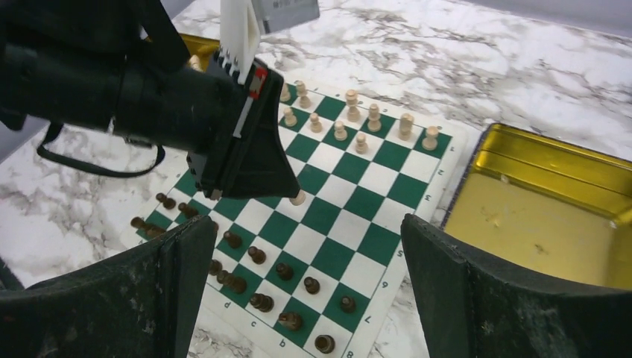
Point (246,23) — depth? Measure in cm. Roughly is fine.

18

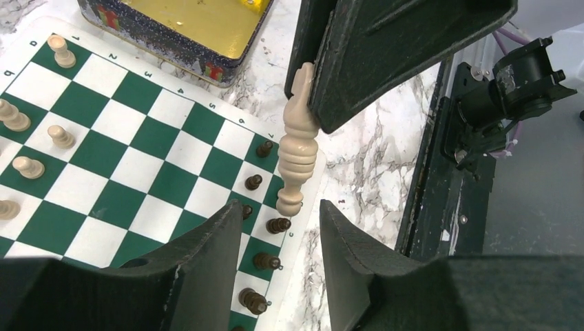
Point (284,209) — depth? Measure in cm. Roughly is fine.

13

